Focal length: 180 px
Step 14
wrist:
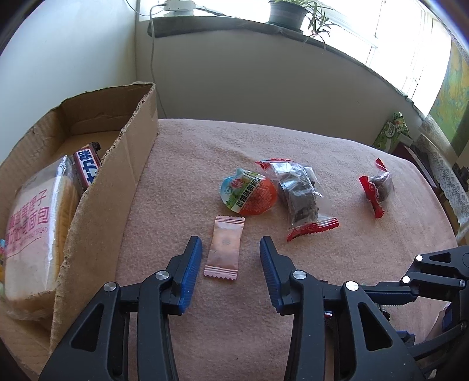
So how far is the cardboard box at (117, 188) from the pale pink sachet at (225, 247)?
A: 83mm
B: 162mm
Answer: A
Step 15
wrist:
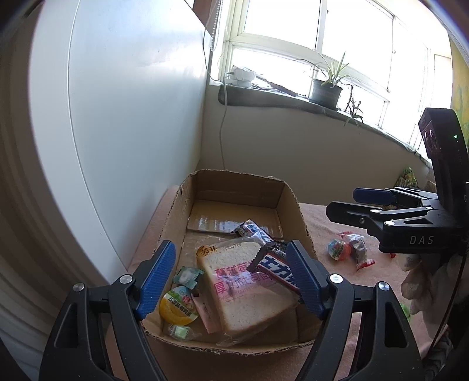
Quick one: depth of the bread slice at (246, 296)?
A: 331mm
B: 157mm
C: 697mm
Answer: B
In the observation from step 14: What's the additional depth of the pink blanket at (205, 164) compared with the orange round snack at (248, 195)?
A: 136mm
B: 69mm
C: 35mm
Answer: C
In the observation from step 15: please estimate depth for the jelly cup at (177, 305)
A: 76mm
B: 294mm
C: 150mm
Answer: C
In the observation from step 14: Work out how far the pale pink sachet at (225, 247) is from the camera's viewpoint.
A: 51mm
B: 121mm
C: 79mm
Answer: B
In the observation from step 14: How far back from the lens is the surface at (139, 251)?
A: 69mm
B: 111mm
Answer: B
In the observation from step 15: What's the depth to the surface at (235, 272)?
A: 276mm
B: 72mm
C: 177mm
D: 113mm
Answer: C
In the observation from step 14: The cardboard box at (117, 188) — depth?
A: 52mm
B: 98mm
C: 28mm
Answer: B
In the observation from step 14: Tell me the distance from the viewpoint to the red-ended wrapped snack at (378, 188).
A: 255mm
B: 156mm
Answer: B
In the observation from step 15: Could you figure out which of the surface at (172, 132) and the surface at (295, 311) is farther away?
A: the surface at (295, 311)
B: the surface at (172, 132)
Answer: B
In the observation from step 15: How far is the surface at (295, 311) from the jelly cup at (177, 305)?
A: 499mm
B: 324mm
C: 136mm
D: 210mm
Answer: C
